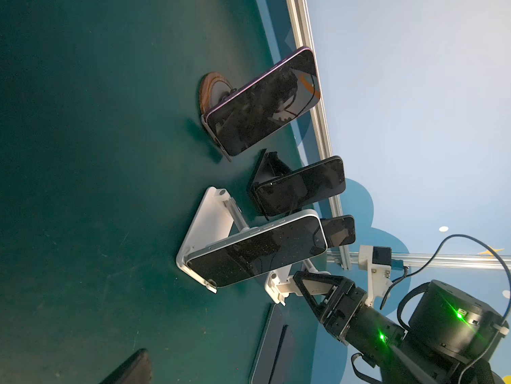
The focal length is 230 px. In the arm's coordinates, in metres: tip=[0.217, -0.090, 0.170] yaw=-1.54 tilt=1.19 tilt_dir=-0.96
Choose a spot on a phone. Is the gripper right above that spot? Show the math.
Phone: at (278, 244)
Where the gripper would land: (68, 300)
Gap right in the image ~ 0.132 m
Gap up in the image ~ 0.033 m
Image right, in the arm's axes = (cos(yaw), sin(yaw)) = (cos(-1.54), sin(-1.54)) = (0.031, -1.000)
Image up, in the arm's axes = (-sin(yaw), cos(yaw)) = (1.000, 0.031)
Move = gap right * image right + gap up * image up = 0.132 * (0.031, -1.000) + 0.033 * (1.000, 0.031) = (0.037, -0.131) m
Goal = tip + move = (0.217, -0.090) + (0.037, -0.131) = (0.254, -0.221) m
Distance to move = sqrt(0.037**2 + (-0.131)**2) = 0.136 m
Lined up (within 0.02 m)? 0.136 >= 0.02, so no
